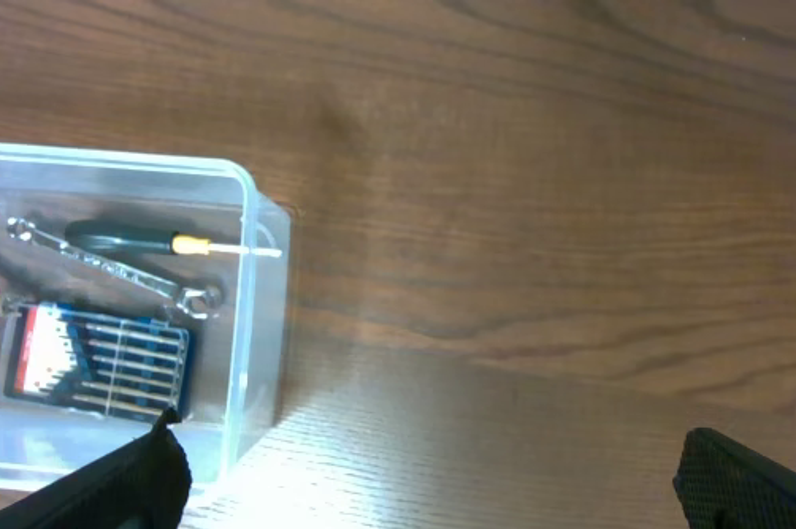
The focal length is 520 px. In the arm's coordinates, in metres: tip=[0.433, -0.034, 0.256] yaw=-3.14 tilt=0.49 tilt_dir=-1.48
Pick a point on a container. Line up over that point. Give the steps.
Container: at (8, 444)
Where the gripper would land: (448, 357)
Offset right in the picture ≈ -0.309 m
Offset up in the picture ≈ -0.064 m
Picture right, in the arm's axes = (cos(yaw), sin(yaw)) = (cos(-3.14), sin(-3.14)) = (-1.000, -0.002)
Picture up, in the arm's axes = (-sin(yaw), cos(yaw)) = (0.002, -1.000)
Move = offset right * picture right + offset up * picture up = -0.309 * (-1.000, -0.002) + (-0.064) * (0.002, -1.000) = (0.309, 0.065) m
New position = tip + move = (0.433, -0.034) + (0.309, 0.065) = (0.742, 0.031) m
Length of the move = sqrt(0.309^2 + 0.065^2) = 0.316 m
Lined up to begin with (within 0.02 m)? 0.316 >= 0.02, so no
